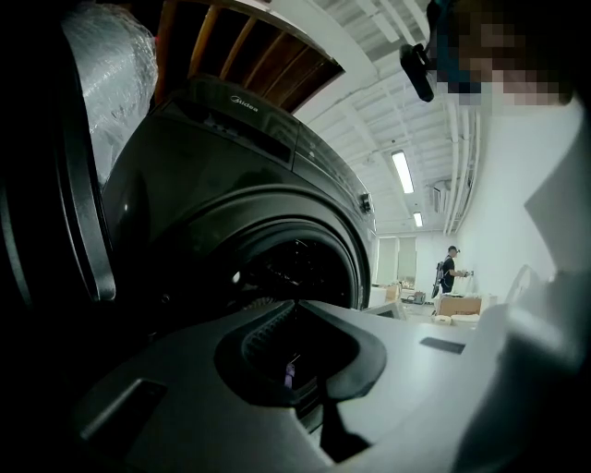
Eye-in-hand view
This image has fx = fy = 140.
What's the depth to the surface at (365, 267)? -> 339 millimetres.
What distance separates the surface at (365, 261) from the camera? -> 335 millimetres.
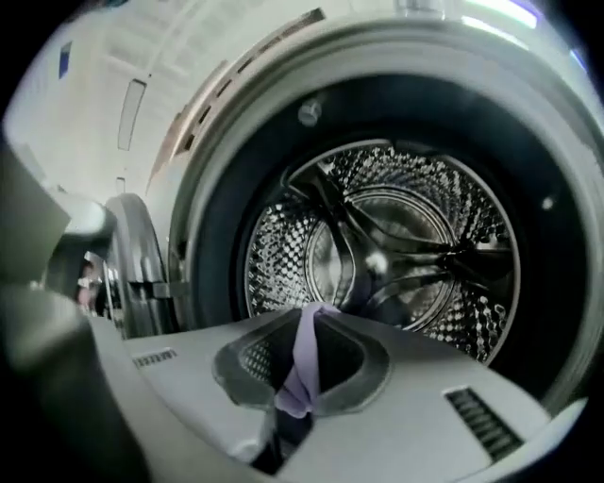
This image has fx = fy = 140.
What's the depth to the steel drum at (397, 231)? -> 423 millimetres.
What distance separates the surface at (279, 241) from the camera? -> 444 millimetres.
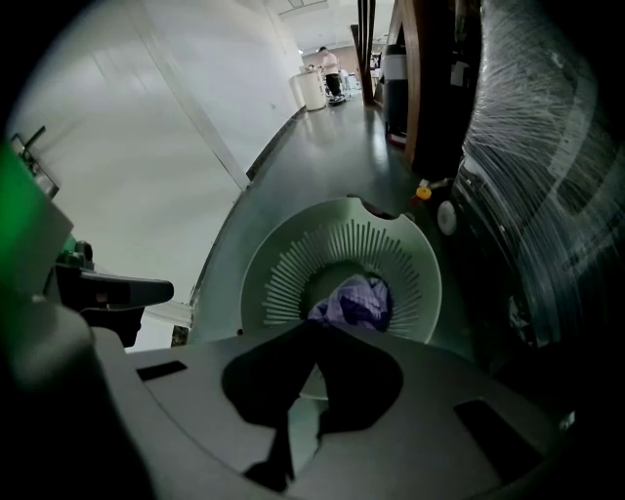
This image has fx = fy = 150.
What's the depth to the basket at (284, 274)? -> 380 millimetres.
What distance separates the purple clothes at (356, 302) from the camera? -> 375 millimetres.
